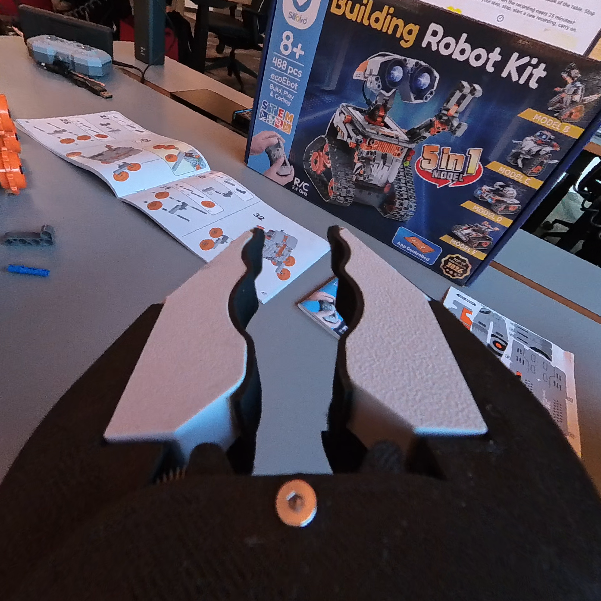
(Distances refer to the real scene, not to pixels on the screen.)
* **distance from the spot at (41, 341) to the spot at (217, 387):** 204 mm
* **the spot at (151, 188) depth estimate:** 356 mm
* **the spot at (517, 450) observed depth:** 64 mm
